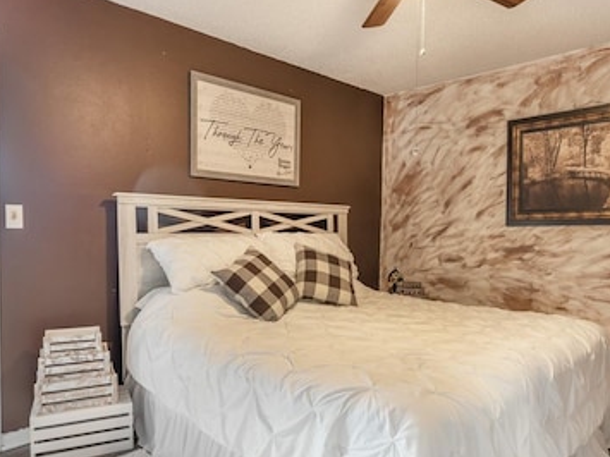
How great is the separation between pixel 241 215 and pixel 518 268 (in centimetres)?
220

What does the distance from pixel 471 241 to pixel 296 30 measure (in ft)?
7.09

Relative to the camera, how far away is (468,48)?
10.8 feet

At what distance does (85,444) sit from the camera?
2169mm

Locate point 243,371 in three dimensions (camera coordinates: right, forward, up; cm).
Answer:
(-22, 159, -52)

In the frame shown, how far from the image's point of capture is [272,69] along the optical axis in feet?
11.5

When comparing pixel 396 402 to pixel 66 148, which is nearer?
pixel 396 402

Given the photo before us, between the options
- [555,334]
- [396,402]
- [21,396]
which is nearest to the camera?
[396,402]

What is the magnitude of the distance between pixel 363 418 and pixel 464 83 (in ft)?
11.1

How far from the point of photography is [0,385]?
230 centimetres

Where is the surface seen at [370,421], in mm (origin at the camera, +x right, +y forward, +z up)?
(180, 1199, -535)

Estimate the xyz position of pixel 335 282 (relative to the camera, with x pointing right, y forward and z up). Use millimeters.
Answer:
(192, 2764, -344)

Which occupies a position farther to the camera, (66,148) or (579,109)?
(579,109)

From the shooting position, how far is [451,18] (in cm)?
281

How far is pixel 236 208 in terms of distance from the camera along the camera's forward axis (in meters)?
3.19

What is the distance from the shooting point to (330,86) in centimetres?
395

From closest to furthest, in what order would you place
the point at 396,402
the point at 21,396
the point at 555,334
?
the point at 396,402 → the point at 555,334 → the point at 21,396

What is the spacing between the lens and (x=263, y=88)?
3437 mm

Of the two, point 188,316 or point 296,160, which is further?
point 296,160

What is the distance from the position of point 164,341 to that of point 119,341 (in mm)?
769

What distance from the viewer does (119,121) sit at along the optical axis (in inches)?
108

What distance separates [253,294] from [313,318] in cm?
34

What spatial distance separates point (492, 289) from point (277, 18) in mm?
2603
